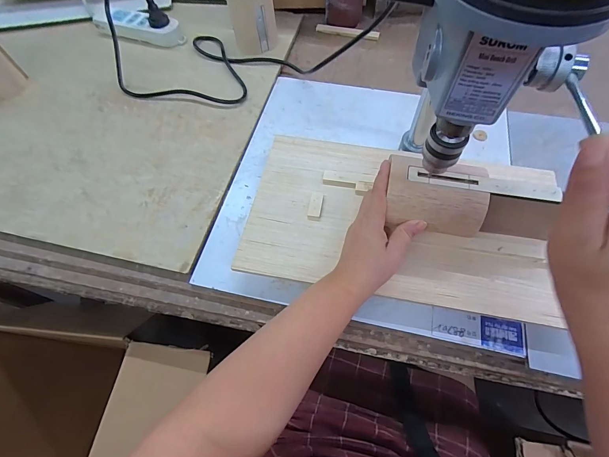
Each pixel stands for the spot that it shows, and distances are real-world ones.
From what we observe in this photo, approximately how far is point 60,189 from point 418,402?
0.589 m

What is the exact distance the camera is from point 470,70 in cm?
19.0

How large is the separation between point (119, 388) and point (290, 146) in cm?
42.3

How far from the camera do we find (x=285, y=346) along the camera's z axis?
0.276 meters

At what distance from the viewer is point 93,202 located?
1.494 ft

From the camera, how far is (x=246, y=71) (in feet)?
1.858

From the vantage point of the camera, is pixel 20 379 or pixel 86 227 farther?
pixel 20 379

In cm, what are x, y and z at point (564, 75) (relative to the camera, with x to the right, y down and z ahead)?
(17.8, -10.5, 20.3)

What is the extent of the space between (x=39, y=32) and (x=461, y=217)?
33.19 inches

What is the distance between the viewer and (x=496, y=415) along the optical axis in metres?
0.856

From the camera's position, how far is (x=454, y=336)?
0.354 metres

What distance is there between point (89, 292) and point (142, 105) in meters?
0.309

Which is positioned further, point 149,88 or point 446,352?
point 149,88

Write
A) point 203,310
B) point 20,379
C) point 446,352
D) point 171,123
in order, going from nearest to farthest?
point 446,352
point 203,310
point 171,123
point 20,379

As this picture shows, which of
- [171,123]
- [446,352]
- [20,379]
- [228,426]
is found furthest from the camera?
[20,379]

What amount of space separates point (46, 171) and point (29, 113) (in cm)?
13.7

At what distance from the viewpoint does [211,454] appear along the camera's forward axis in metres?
0.227

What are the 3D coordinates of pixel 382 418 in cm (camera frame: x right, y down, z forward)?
(10.5, 25.0, 41.5)

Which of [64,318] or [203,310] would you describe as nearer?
[203,310]

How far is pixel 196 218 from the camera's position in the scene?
0.438 m

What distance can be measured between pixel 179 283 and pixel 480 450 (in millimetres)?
438

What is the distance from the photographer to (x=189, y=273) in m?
0.406

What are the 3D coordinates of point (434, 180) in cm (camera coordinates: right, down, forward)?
(13.3, -4.9, 31.2)
